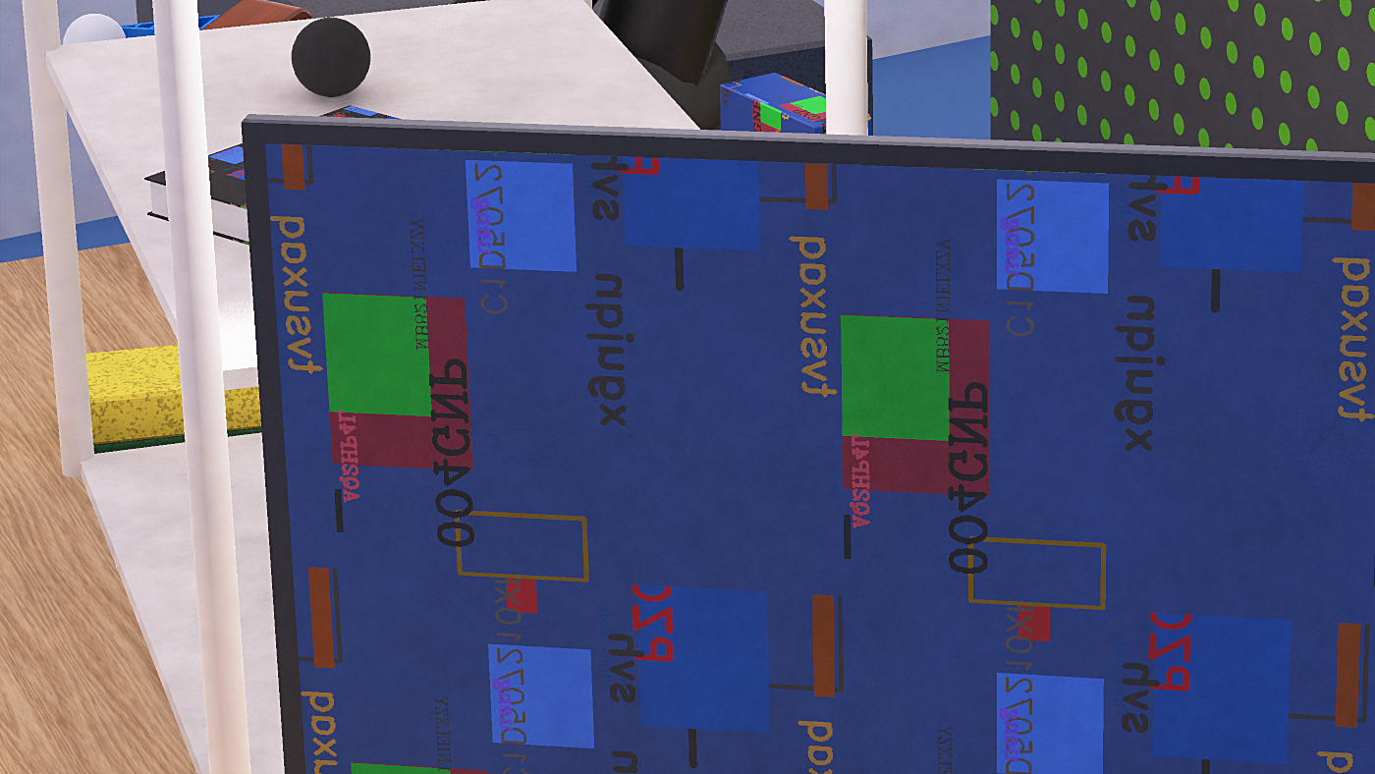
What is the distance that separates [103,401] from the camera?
238.8 centimetres

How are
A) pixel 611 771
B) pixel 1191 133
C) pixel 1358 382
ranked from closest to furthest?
pixel 1358 382 → pixel 611 771 → pixel 1191 133

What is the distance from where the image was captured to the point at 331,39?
2.17 m

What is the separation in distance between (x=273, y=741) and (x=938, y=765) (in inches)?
18.30

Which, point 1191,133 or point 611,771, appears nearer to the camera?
point 611,771

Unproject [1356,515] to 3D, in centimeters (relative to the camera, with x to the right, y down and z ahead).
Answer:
(24.7, 4.7, 161.4)

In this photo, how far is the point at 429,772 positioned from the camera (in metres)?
1.73

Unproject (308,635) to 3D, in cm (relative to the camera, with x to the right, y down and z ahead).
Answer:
(-14.8, 9.8, 171.4)

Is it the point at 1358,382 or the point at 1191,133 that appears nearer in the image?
the point at 1358,382

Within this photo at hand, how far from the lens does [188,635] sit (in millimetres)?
2157

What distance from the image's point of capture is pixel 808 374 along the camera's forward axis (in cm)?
163.3

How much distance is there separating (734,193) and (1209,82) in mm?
1078

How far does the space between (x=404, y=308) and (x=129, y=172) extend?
0.48m

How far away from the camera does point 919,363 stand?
63.92 inches

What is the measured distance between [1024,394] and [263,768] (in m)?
0.54

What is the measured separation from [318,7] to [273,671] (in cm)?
140.8

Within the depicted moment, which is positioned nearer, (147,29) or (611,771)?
(611,771)

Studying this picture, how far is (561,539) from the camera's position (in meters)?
1.68

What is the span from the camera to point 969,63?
18.962 feet

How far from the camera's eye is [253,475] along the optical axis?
2.34m

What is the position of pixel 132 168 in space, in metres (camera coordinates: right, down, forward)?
(-0.267, -0.105, 2.103)

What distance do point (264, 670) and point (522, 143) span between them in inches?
22.27

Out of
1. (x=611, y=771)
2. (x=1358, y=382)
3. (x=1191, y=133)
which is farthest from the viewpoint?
(x=1191, y=133)
